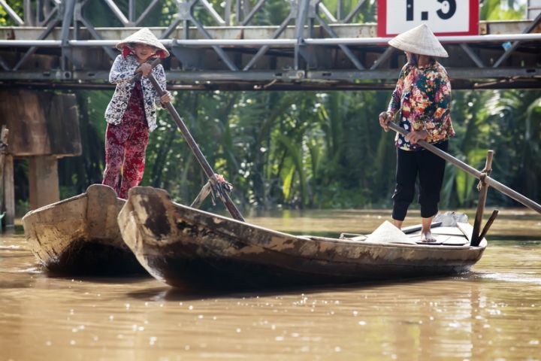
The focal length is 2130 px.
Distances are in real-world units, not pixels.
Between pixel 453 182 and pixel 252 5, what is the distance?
624cm

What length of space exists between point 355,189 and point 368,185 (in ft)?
1.09

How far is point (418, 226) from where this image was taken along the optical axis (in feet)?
60.4

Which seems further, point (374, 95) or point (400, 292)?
point (374, 95)

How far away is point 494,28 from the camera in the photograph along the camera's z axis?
82.1 ft

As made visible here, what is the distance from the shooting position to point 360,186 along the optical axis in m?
50.3

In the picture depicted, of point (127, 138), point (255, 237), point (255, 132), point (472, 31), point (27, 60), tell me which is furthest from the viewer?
point (255, 132)

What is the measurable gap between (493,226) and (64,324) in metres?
20.2

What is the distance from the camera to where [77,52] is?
2697 cm

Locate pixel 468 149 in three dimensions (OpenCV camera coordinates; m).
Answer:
(4.36, -0.69, 46.94)

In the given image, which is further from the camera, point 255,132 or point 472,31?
point 255,132

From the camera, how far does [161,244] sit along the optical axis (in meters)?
11.9

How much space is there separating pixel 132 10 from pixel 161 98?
37.0 feet

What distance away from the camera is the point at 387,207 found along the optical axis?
47281mm

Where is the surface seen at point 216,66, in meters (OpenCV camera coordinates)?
(-0.72, -1.50, 28.06)

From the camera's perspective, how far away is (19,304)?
11.4 m

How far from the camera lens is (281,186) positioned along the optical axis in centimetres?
4734

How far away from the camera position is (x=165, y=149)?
4184cm

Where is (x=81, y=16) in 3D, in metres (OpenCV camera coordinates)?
(-2.32, -2.01, 26.16)

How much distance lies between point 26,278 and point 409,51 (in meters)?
3.47

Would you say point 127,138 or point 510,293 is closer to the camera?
point 510,293

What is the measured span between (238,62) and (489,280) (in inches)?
538

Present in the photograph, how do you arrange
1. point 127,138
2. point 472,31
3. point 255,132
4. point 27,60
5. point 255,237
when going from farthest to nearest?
point 255,132
point 27,60
point 472,31
point 127,138
point 255,237
